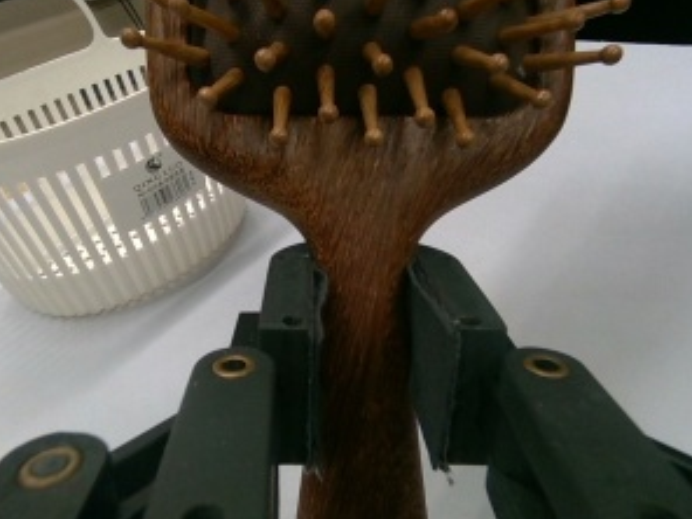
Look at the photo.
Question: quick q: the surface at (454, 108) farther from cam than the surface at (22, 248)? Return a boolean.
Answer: False

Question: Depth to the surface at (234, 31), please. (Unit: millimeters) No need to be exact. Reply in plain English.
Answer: From the lens, the surface at (234, 31) is about 78 mm away.

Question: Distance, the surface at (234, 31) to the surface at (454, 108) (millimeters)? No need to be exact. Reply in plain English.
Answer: Taking depth into account, the surface at (234, 31) and the surface at (454, 108) are 36 mm apart.

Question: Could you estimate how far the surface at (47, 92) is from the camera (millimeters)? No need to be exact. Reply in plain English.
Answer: The estimated depth of the surface at (47, 92) from the camera is 284 mm.

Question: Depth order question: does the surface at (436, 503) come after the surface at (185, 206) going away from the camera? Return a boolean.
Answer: False

